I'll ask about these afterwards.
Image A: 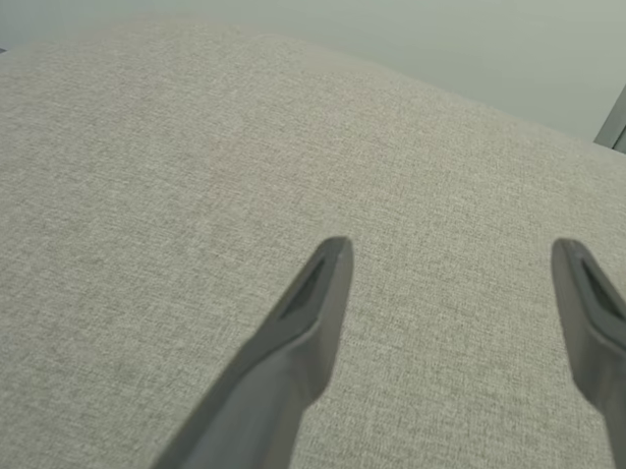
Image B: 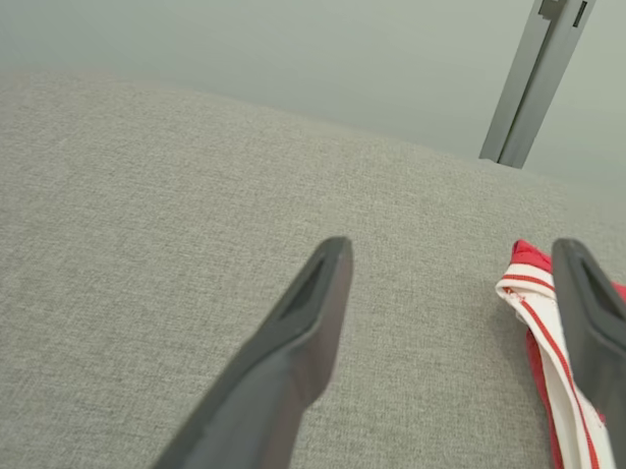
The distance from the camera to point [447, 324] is 25 centimeters.
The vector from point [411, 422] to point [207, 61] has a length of 63 centimeters.
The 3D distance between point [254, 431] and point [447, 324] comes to 20 centimeters.
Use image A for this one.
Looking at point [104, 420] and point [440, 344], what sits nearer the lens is point [104, 420].
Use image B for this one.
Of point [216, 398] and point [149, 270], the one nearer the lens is point [216, 398].
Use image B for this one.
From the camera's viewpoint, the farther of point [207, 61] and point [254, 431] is point [207, 61].
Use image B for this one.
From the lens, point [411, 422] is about 21 centimeters away.
